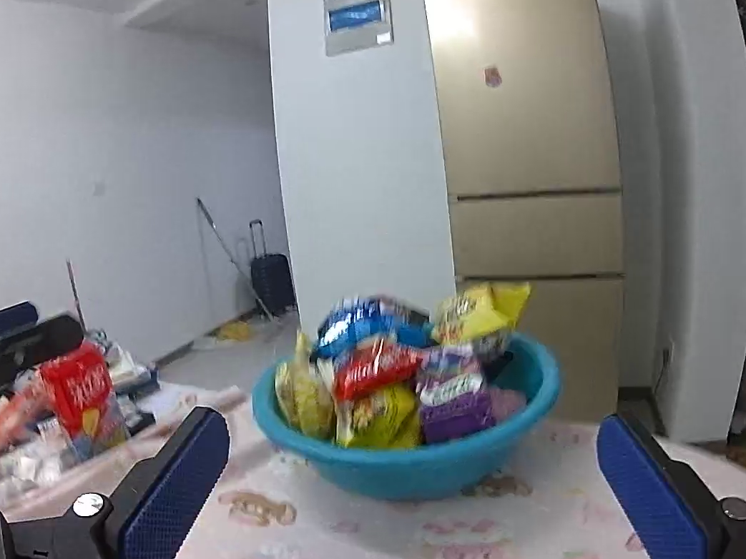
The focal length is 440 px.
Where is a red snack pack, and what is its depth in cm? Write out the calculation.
Position in the image: (377, 363)
Endpoints: (334, 380), (414, 349)
Size in the image = √((414 − 334)² + (380 − 349)²) = 86 px
Real size ≈ 8.3 cm
Depth = focal length × real size / size in the image = 440 × 8.3 / 86 = 42.5 cm
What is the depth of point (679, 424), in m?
1.309
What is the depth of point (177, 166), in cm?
269.9
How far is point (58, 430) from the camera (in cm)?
47.4
